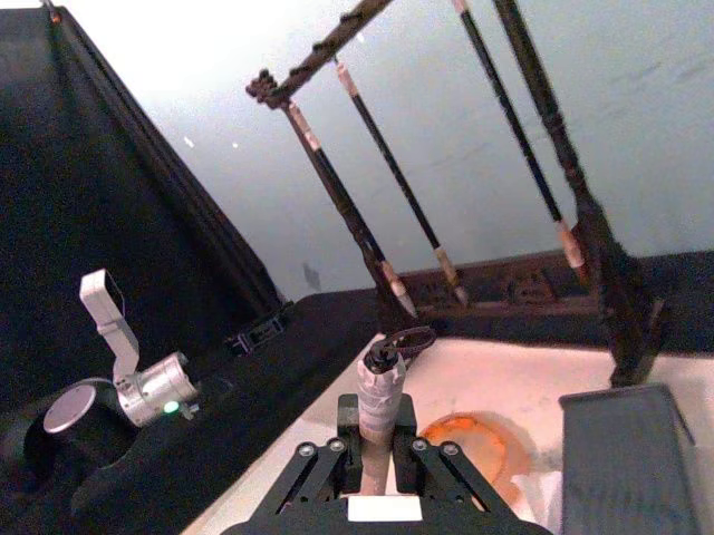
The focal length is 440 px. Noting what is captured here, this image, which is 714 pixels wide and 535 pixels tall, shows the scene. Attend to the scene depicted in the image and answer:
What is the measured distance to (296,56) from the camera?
632mm

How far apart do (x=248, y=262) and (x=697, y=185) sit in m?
0.947

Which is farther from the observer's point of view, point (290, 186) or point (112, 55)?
point (112, 55)

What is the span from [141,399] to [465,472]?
0.451 meters

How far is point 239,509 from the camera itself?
45.9cm

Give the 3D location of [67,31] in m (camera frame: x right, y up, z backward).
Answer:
(-0.661, 0.545, -1.003)

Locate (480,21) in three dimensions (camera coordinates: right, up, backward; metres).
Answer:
(0.126, 0.247, -0.436)

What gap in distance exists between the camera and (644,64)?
0.369 meters

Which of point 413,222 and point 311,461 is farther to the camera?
point 413,222

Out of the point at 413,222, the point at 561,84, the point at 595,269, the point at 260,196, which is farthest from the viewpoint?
the point at 260,196

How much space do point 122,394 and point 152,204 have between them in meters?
0.685

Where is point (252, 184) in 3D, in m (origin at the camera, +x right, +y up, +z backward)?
(-0.217, 0.178, -0.936)

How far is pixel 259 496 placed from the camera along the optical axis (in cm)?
45.8

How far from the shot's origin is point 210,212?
110.6 centimetres

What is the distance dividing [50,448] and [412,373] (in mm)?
418

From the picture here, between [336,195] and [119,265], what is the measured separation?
2.378 ft

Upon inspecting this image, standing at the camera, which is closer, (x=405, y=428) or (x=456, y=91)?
(x=405, y=428)

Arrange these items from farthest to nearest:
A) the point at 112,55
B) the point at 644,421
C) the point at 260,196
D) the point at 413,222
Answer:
the point at 112,55 > the point at 260,196 > the point at 413,222 > the point at 644,421

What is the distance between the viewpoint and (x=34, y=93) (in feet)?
3.106

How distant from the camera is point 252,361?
856 mm

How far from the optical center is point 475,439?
1.133 ft

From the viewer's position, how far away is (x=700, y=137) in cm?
37.4

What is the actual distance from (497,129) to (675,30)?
0.586 feet
